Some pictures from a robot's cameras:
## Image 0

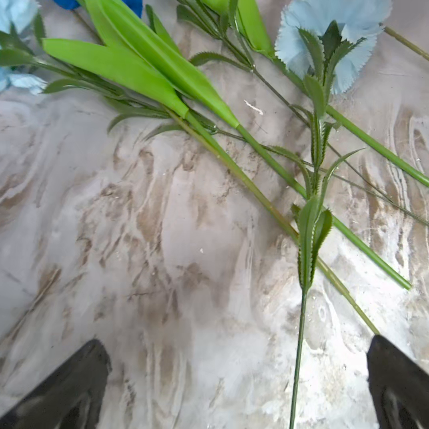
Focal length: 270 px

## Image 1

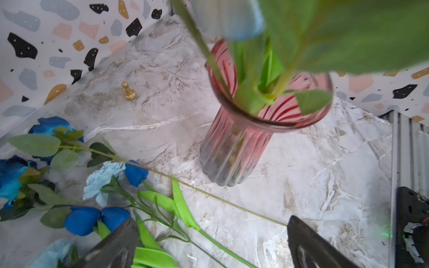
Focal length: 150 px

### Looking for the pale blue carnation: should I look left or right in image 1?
left

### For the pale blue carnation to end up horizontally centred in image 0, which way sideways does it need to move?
left

